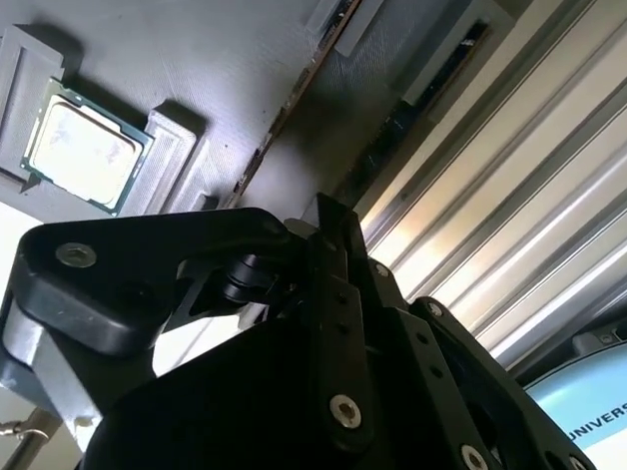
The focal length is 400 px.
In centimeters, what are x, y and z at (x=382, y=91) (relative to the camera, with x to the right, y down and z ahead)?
(2.5, -5.1, 14.0)

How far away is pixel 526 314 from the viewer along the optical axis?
0.20 m

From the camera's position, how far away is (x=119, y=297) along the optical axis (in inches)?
2.75

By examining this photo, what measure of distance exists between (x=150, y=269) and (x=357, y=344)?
4.4cm

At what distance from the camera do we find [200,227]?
94 mm

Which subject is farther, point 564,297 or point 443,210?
point 564,297

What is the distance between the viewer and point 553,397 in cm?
18.5

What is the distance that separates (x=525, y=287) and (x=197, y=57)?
17.8 centimetres

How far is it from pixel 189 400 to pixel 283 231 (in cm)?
5.6

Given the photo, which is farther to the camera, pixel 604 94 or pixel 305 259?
pixel 604 94

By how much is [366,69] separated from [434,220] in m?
0.07

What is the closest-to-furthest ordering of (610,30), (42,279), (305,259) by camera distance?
(42,279) < (305,259) < (610,30)

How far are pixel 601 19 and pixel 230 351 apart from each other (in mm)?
167

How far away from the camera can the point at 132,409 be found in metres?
0.06

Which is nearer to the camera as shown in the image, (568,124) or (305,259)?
(305,259)

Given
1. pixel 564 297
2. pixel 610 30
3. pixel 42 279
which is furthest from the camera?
pixel 564 297

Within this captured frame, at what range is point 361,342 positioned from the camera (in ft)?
0.26

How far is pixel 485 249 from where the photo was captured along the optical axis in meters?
0.18

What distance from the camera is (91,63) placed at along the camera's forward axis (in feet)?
0.44

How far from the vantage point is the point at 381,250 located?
7.14 inches

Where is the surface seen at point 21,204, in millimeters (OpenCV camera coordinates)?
(-119, -13, 159)

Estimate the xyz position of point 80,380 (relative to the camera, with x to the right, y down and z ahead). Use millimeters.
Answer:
(-38, 23, 63)

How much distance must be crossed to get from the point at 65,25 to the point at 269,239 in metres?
0.10
